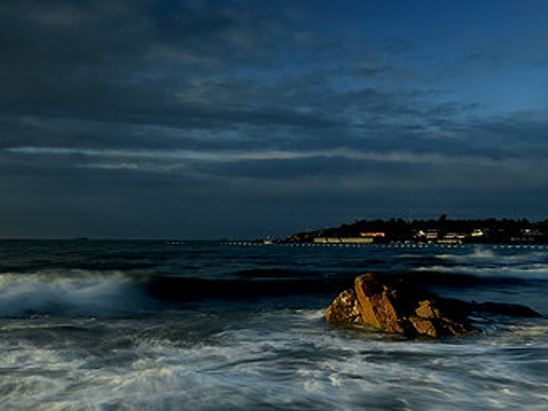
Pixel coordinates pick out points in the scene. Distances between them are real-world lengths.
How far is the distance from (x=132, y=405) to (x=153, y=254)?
151 ft

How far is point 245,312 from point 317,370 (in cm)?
824

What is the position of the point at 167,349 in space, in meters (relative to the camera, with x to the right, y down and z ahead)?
(-1.50, 2.15, 9.71)

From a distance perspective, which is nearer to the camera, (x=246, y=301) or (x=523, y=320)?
(x=523, y=320)

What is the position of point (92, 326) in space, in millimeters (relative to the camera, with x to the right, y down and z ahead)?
(-3424, 2427, 13089)

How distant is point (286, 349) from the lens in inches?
363

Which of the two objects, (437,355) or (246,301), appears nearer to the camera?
(437,355)

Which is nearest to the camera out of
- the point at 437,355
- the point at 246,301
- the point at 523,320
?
the point at 437,355

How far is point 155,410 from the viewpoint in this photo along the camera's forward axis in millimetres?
5793

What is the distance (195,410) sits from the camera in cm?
578

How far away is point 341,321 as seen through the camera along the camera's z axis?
11457mm

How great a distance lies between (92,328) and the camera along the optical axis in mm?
12780

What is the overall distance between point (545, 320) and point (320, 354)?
18.7ft

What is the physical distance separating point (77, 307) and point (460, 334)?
11132mm

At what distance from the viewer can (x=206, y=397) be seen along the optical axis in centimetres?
631

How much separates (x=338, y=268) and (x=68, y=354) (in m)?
24.9

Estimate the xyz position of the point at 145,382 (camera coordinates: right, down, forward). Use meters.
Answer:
(-1.34, 1.93, 7.07)

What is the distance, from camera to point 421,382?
21.7 ft

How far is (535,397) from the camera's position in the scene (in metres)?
5.84

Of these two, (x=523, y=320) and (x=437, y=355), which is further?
(x=523, y=320)

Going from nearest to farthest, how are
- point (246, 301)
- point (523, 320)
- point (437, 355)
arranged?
point (437, 355)
point (523, 320)
point (246, 301)

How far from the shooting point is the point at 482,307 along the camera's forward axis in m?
12.6

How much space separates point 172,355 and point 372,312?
3423 millimetres
